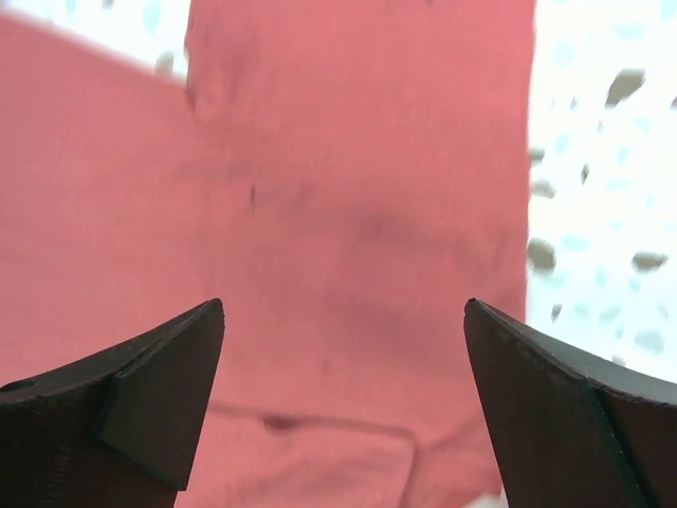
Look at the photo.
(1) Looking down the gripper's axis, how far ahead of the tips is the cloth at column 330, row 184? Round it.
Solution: ~4 in
